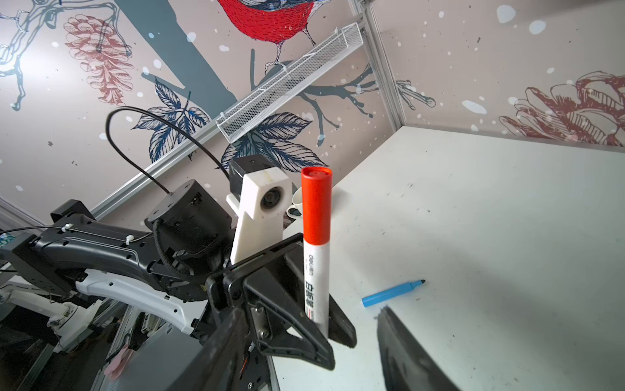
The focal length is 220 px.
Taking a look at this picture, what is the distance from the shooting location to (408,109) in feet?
2.585

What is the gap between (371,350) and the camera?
0.368m

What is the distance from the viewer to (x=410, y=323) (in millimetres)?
366

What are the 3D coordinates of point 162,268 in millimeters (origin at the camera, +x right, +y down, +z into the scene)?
(-181, 86, 267)

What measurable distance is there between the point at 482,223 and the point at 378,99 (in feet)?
1.787

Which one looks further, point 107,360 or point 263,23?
point 107,360

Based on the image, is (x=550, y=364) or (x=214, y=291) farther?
(x=550, y=364)

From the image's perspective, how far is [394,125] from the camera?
2.807ft

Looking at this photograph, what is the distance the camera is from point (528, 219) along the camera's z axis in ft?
1.249

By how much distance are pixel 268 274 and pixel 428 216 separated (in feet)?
1.420

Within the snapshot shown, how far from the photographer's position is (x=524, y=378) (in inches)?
10.43

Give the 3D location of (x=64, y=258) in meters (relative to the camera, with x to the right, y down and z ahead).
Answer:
(-0.325, 0.080, 0.289)

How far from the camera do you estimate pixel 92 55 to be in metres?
0.486

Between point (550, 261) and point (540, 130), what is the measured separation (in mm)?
326

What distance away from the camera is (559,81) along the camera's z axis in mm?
428

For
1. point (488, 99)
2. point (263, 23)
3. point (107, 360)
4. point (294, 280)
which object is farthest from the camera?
point (107, 360)

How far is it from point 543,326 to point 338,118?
2.176 ft

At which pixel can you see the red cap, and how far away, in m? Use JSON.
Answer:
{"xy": [316, 207], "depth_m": 0.112}

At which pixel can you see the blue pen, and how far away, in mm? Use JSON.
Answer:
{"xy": [392, 292], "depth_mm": 403}
